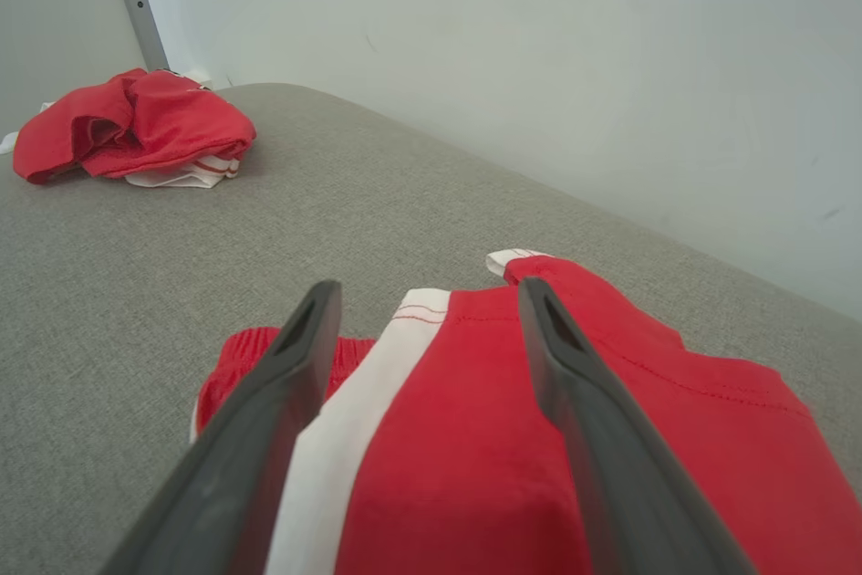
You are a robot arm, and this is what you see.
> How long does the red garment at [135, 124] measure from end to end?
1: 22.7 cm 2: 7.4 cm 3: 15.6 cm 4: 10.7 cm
3: 15.6 cm
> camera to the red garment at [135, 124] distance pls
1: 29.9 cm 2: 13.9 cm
1: 29.9 cm
